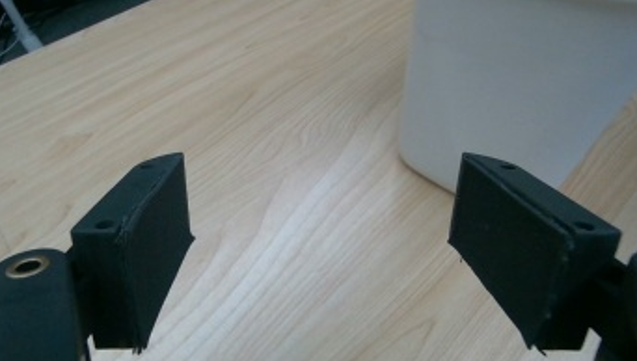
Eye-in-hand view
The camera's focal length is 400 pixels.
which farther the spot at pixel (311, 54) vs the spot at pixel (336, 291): the spot at pixel (311, 54)
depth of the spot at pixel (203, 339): 217 mm
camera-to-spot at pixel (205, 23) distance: 442 mm
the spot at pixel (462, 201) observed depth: 103 mm
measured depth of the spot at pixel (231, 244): 256 mm
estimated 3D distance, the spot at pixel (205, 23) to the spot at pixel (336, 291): 346 mm
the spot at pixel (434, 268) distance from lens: 245 mm
